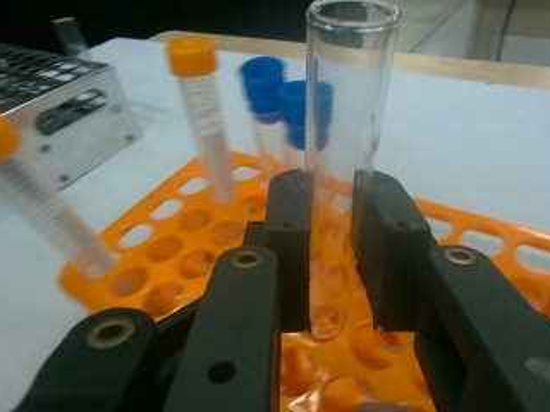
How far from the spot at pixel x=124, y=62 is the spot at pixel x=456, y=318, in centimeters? 60.5 centimeters
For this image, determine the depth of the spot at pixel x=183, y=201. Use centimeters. 21.7 centimeters
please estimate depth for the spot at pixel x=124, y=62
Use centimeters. 56.1 centimeters
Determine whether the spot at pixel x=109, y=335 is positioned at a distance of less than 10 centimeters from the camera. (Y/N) Y
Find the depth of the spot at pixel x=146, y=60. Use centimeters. 55.2 centimeters
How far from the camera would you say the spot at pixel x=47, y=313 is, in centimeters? 23.6 centimeters
